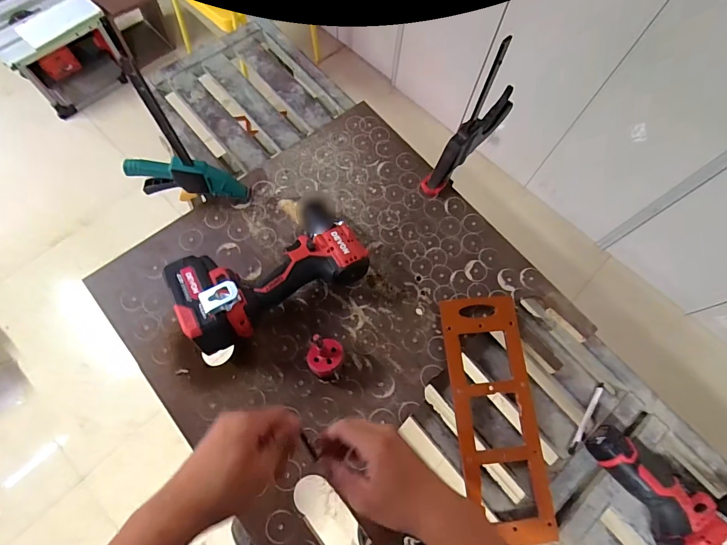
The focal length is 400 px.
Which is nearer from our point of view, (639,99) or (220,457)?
(220,457)

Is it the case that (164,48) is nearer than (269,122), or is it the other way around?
(269,122)

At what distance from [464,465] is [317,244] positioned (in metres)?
0.357

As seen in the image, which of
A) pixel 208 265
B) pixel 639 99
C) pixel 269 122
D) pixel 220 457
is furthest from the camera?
pixel 639 99

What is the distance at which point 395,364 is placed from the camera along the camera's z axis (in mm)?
558

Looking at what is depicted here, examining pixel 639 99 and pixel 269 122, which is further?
pixel 639 99

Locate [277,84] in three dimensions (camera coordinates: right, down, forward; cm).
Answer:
(-16.1, -35.5, 74.5)

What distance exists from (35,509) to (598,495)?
5.327ft

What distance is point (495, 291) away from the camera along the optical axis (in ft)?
1.988

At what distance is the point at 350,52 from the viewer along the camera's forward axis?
6.571ft

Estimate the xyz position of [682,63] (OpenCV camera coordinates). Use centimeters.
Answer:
(86.3, -56.5, 107.0)

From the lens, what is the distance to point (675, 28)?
102.9 cm

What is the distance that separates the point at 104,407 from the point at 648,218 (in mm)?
2072

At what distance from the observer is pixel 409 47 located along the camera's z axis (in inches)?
67.74

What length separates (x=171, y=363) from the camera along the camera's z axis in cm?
54.1

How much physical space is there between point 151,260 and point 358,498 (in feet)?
1.460

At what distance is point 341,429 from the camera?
1.266 feet

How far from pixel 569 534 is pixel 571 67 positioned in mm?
1343

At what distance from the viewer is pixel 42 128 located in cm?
181.1

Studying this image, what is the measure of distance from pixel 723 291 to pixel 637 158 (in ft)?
2.022

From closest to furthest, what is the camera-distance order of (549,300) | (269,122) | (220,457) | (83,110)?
(220,457) < (549,300) < (269,122) < (83,110)

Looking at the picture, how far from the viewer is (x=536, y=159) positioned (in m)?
1.598

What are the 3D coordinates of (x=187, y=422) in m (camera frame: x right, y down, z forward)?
(-0.233, 0.197, 0.522)
